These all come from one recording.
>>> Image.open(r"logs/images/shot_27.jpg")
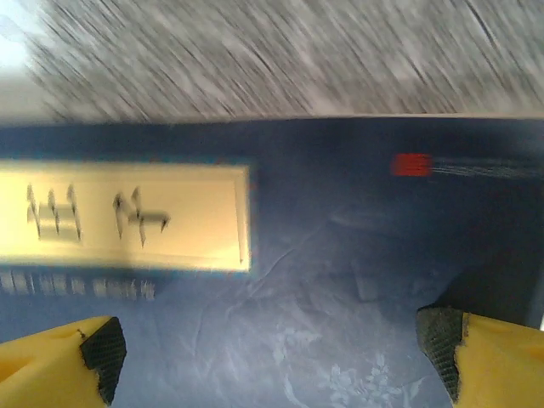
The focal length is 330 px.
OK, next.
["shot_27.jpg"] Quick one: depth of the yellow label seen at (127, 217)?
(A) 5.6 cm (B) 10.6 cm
(B)
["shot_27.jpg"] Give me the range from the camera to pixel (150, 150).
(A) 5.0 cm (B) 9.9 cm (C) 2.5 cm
(B)
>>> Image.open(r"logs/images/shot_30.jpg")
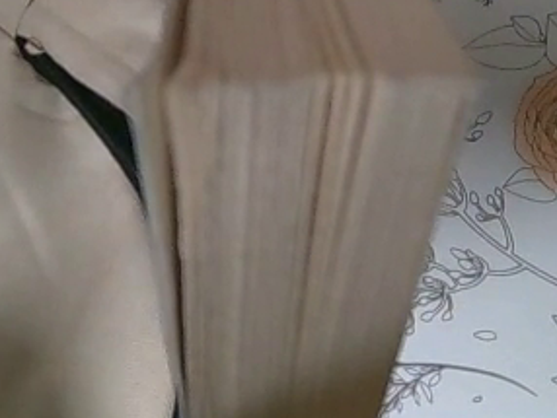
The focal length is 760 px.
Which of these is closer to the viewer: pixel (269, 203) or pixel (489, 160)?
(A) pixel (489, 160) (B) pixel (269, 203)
(B)
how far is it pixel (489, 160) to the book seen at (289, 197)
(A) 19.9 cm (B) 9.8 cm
(A)
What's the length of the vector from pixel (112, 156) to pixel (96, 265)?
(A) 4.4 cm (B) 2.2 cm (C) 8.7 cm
(A)
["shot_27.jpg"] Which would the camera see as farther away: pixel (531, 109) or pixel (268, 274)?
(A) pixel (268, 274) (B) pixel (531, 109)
(A)
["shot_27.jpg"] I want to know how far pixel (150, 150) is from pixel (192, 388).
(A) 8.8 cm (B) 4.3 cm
(A)
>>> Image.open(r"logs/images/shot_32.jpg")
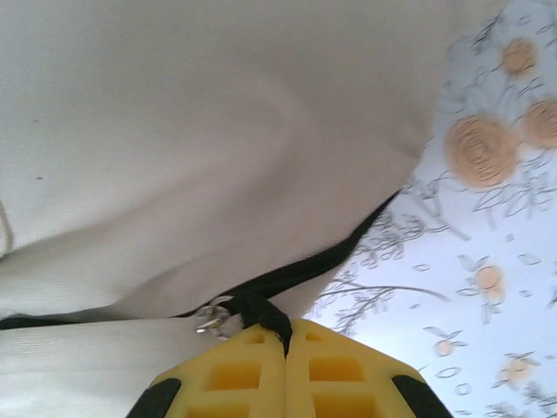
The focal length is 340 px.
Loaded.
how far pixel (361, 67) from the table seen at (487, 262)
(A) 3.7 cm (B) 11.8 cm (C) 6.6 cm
(B)
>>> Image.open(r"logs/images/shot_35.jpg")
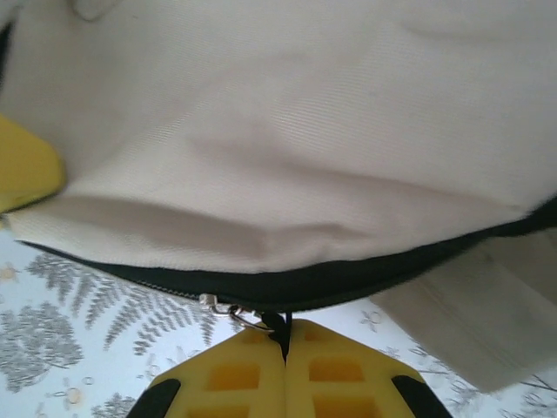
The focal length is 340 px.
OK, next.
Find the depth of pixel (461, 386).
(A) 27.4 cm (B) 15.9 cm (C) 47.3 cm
(B)
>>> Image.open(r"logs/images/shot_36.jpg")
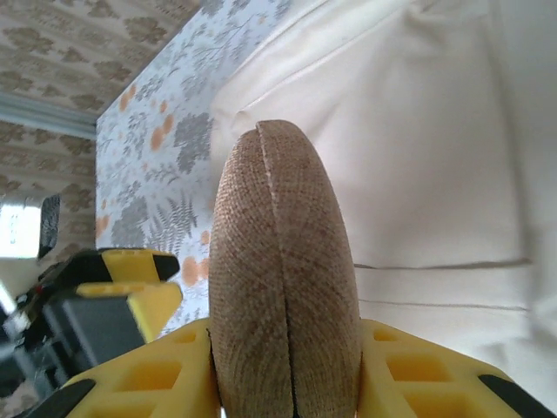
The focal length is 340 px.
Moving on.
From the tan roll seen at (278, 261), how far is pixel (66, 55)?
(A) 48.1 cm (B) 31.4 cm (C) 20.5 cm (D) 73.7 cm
(D)
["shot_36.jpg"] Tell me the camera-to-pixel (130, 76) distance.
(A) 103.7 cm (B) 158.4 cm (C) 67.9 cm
(C)
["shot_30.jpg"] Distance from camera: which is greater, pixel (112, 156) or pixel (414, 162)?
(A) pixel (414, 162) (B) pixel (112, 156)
(B)
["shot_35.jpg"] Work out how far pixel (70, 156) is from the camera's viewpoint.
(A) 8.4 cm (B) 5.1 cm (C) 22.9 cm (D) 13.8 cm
(D)
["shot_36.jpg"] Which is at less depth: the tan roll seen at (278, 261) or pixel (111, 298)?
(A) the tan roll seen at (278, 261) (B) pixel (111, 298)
(A)
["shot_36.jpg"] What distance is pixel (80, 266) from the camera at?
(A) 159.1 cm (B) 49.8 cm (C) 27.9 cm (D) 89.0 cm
(C)
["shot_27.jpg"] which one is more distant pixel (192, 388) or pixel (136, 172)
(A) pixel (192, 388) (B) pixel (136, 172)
(A)
